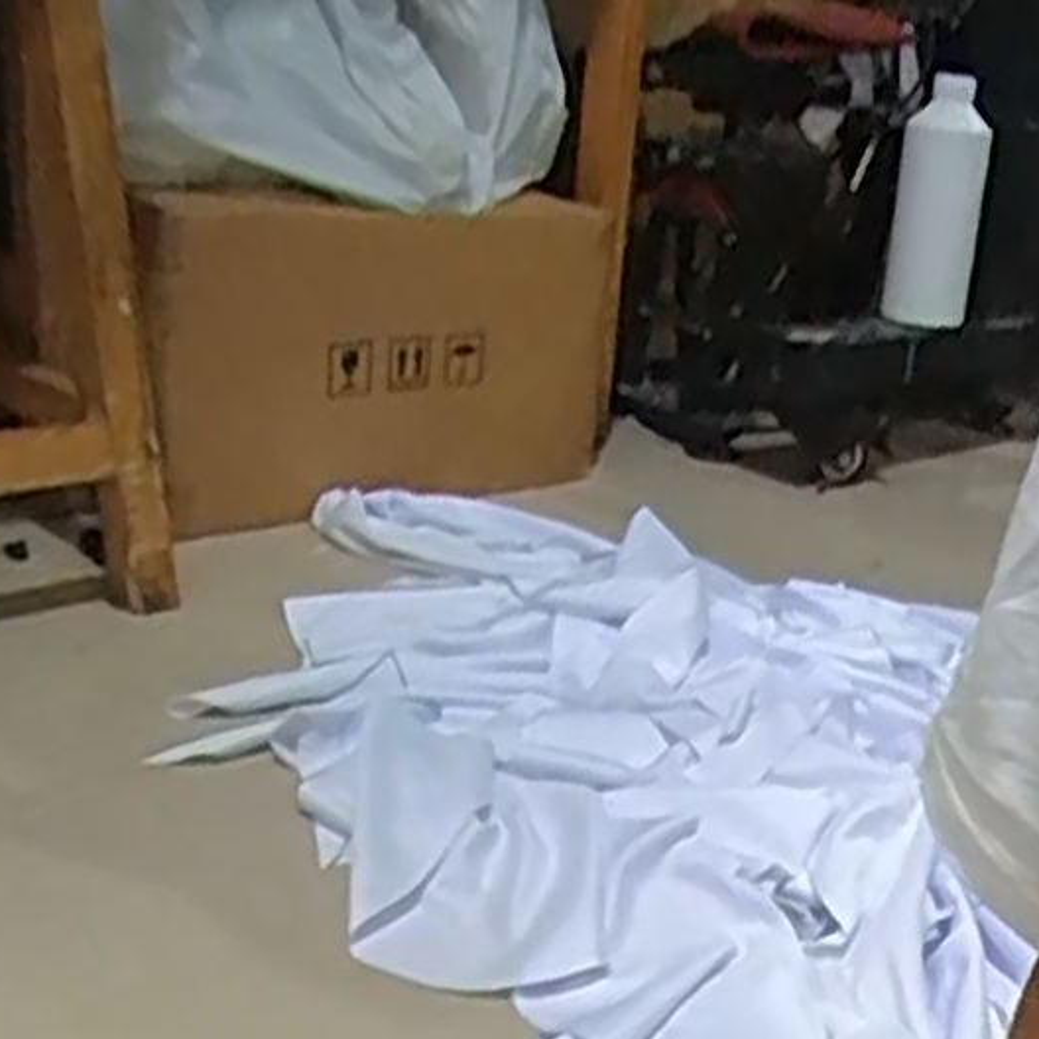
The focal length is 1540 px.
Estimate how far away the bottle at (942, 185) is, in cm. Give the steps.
Opposite edges: (957, 73), (920, 329)
Actual size ≈ 25.4 cm
Size in the image = √((957 − 920)² + (329 − 73)²) = 259 px
Depth = focal length × actual size ÷ size in the image = 1540 × 25.4 ÷ 259 = 151.0 cm
